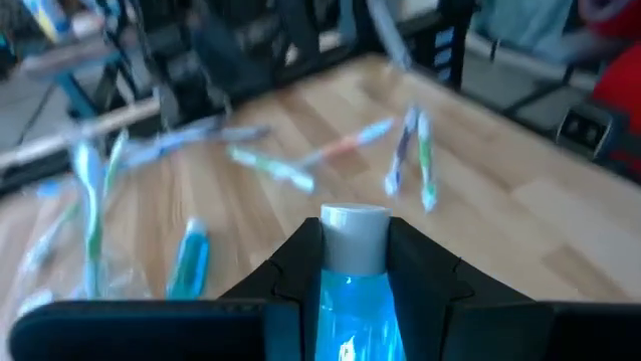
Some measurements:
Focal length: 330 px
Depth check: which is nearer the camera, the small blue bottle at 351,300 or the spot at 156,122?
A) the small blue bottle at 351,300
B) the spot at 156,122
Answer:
A)
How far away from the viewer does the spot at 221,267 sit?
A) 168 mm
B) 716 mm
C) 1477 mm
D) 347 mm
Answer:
D)
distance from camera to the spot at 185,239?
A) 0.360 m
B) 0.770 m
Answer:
A)
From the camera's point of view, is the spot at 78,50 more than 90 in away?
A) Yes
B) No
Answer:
B)
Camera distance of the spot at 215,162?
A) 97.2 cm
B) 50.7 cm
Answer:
B)
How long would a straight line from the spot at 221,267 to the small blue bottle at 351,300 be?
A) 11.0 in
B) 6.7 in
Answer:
A)
